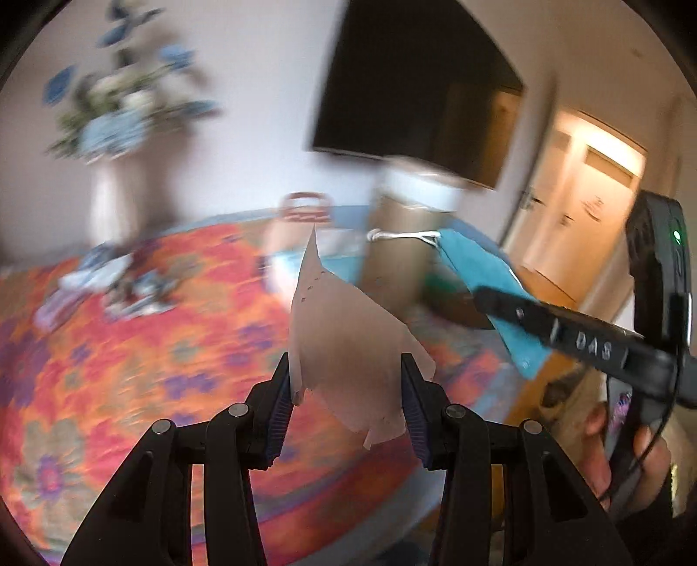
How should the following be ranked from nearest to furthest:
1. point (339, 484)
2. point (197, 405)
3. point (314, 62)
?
point (339, 484)
point (197, 405)
point (314, 62)

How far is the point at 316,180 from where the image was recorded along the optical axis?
1.978 ft

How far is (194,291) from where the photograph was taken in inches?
11.88

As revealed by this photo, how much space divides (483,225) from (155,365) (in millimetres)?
1654

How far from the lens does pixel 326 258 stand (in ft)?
0.95

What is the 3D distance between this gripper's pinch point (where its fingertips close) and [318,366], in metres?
0.03

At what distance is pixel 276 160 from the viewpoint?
1.672 feet

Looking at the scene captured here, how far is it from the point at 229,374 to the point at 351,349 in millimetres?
169

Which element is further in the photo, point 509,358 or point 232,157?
point 232,157

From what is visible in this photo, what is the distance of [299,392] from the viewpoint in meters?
0.10

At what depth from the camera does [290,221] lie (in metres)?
0.37

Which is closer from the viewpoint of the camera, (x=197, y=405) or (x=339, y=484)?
(x=339, y=484)

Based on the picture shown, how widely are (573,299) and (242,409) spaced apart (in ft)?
14.19

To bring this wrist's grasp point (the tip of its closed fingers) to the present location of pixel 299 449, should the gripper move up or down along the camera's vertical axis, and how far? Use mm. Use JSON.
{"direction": "down", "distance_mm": 92}

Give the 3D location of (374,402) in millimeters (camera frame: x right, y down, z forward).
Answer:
(13, 48, 107)

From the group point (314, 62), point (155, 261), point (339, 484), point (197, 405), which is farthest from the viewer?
point (314, 62)

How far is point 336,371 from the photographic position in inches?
4.23

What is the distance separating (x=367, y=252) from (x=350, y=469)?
0.20 m

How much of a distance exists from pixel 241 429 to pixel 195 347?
8.25 inches

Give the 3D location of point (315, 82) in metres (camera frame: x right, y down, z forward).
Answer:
(-0.063, -0.439, 0.435)

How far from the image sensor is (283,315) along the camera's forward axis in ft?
1.01

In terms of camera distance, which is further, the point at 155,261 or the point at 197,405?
the point at 155,261

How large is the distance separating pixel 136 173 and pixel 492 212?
1.68 metres

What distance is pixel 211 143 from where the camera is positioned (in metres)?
0.40

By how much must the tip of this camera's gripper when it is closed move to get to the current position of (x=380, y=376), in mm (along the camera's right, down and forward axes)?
(15, 1, -24)

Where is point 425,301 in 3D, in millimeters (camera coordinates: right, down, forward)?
(119, 16, 383)

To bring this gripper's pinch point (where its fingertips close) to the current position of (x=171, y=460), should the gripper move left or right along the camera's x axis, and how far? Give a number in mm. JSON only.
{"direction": "left", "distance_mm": 47}
